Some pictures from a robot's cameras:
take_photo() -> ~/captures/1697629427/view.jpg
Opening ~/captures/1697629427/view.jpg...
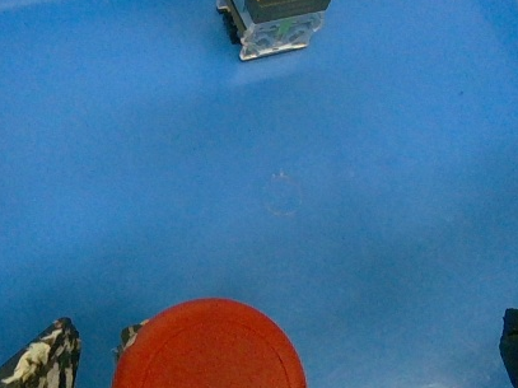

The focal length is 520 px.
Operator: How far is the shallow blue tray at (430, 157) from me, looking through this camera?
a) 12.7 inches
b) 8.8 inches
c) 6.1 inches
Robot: b) 8.8 inches
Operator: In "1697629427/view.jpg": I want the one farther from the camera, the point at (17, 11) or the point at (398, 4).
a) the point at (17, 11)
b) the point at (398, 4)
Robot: b) the point at (398, 4)
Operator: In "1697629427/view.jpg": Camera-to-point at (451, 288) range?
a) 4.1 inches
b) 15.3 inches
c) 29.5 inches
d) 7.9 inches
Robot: d) 7.9 inches
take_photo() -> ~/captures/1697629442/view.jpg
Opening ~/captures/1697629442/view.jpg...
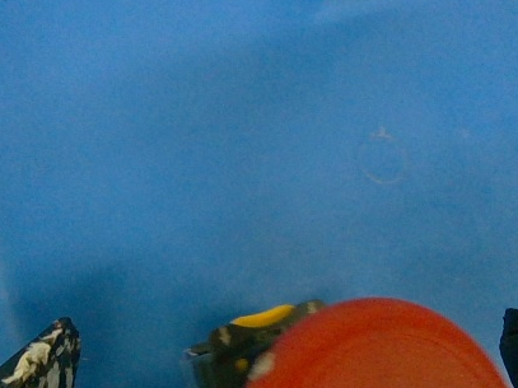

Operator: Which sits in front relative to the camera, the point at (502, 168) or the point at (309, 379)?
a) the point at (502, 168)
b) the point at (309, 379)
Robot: b) the point at (309, 379)
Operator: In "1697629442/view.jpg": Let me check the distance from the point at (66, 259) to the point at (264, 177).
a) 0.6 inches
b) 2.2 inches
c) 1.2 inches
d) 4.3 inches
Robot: b) 2.2 inches
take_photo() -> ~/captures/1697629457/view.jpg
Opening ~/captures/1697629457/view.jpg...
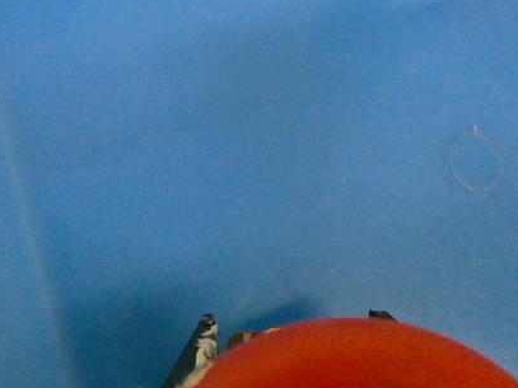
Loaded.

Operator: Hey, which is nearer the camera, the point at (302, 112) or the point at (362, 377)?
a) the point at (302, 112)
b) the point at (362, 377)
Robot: b) the point at (362, 377)
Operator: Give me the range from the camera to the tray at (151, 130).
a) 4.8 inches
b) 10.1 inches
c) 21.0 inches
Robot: a) 4.8 inches
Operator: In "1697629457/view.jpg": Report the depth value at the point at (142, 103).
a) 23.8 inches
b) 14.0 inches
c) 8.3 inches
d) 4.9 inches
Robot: d) 4.9 inches
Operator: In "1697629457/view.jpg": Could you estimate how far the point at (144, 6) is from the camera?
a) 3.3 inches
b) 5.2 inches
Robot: b) 5.2 inches
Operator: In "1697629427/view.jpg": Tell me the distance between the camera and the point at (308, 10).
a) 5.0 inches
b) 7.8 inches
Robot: b) 7.8 inches
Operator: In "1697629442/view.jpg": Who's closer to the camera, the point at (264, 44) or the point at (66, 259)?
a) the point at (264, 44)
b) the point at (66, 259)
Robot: b) the point at (66, 259)
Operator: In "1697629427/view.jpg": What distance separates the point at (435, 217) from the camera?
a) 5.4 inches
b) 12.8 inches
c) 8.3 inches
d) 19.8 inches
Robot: c) 8.3 inches
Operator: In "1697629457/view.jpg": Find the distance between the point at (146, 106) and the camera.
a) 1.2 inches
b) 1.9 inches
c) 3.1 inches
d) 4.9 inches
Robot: d) 4.9 inches
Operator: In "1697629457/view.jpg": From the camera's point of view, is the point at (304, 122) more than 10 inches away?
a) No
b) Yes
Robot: a) No
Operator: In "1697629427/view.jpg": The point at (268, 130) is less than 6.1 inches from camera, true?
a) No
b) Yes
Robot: a) No
